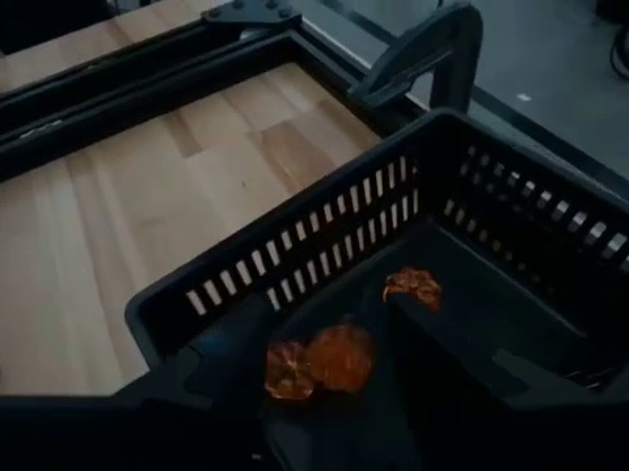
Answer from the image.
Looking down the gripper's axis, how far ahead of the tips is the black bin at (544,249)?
58 millimetres in the pointing direction.
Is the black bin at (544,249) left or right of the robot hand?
Easy: right.
